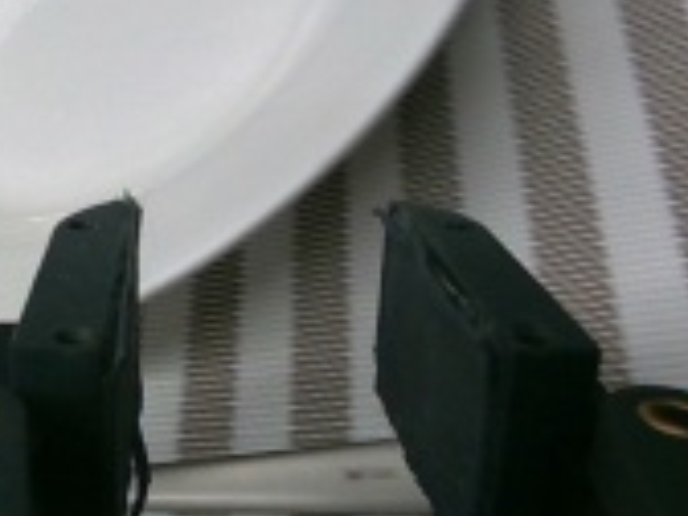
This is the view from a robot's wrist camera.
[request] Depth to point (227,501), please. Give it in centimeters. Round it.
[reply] About 16 cm
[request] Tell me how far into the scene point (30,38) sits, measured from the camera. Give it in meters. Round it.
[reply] About 0.24 m
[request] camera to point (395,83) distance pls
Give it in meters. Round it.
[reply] About 0.15 m
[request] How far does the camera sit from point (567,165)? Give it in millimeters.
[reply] About 173 mm
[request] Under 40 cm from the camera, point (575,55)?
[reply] Yes
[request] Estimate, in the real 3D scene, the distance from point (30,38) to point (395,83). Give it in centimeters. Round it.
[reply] About 14 cm
